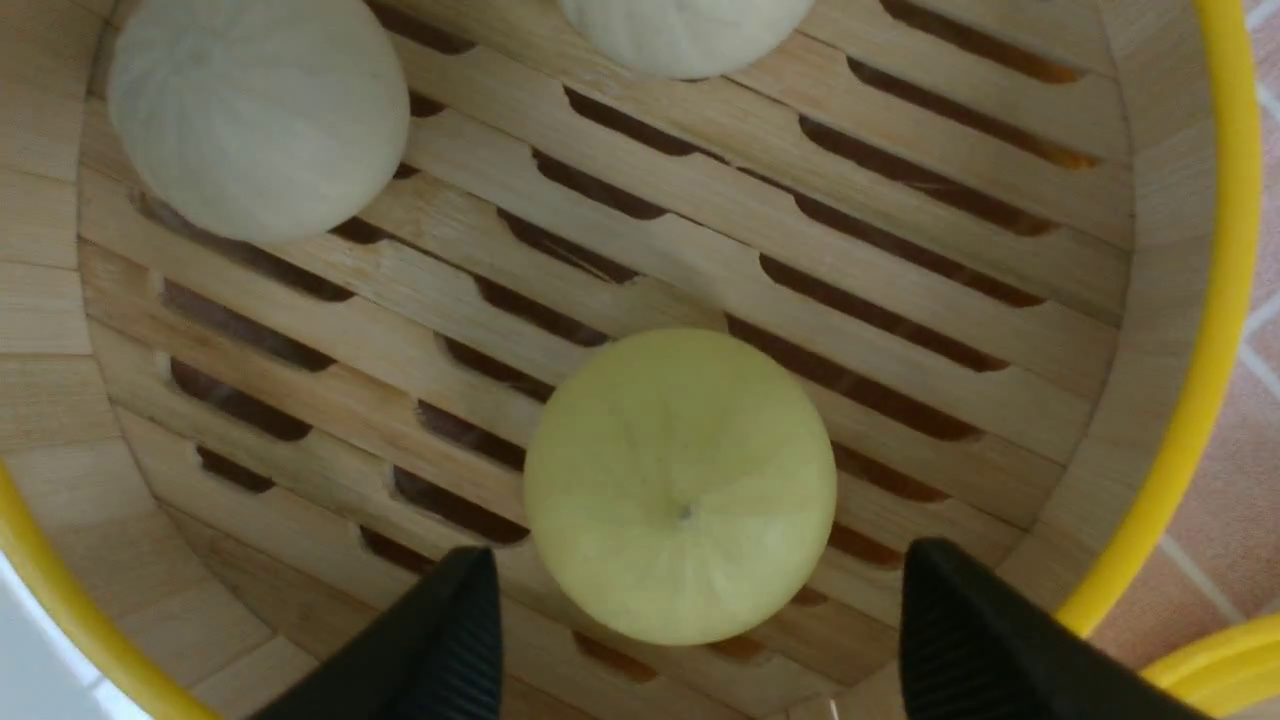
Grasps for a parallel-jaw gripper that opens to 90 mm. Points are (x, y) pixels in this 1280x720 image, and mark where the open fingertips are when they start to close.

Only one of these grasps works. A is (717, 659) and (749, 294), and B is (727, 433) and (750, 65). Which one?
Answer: A

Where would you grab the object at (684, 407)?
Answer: [[509, 373], [865, 575]]

